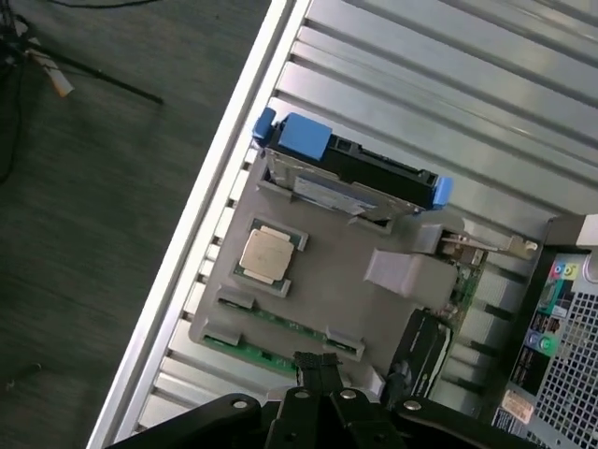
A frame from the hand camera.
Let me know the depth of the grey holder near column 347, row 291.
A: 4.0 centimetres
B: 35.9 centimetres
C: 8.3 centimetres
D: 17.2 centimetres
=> B
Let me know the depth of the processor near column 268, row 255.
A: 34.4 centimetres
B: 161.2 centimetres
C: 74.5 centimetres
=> A
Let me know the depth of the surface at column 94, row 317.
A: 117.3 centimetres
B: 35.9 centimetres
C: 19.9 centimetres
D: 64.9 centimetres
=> A
